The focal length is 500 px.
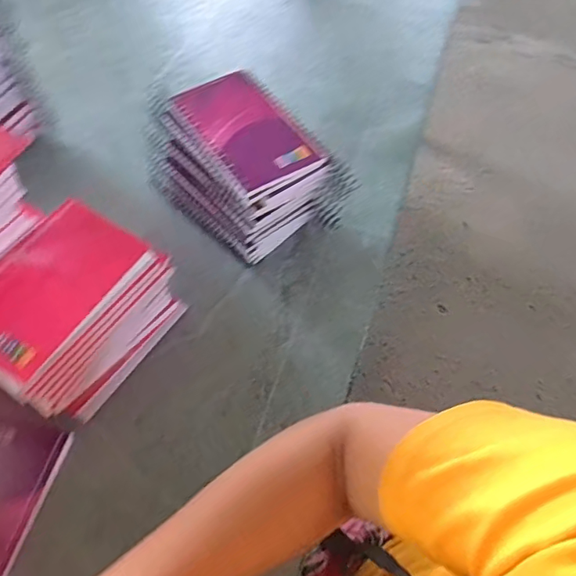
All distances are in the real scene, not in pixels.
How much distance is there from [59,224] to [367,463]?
0.28 m

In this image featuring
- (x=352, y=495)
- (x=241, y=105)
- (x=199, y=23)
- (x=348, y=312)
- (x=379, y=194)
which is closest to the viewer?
(x=352, y=495)

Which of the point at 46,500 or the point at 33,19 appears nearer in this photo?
the point at 46,500

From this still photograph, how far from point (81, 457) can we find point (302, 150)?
311 millimetres

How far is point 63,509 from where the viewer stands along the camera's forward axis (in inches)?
14.97

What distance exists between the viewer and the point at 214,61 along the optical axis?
676mm

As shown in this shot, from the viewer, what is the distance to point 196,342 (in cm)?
46.3

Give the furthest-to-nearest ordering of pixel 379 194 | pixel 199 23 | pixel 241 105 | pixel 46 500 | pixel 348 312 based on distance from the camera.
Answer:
pixel 199 23
pixel 379 194
pixel 348 312
pixel 241 105
pixel 46 500

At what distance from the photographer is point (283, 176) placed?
41.8 centimetres

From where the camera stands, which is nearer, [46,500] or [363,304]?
[46,500]

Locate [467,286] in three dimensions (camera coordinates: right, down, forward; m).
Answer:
(0.573, -0.004, 1.604)

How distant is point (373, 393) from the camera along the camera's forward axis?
132.7 centimetres

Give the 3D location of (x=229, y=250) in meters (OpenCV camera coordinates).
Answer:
(-0.058, -0.037, 0.504)

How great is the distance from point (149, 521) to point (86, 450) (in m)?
0.08

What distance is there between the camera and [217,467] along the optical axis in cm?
41.0

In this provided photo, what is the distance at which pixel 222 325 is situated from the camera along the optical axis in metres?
0.47

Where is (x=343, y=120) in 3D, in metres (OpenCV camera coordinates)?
(0.067, -0.201, 0.606)

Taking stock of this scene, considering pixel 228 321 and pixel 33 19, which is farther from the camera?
pixel 33 19

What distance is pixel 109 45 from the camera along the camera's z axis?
0.67 metres

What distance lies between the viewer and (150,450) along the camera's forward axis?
41.6 cm

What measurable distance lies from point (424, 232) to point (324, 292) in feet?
4.11

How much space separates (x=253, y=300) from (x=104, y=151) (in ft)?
0.87

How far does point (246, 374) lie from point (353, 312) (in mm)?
121
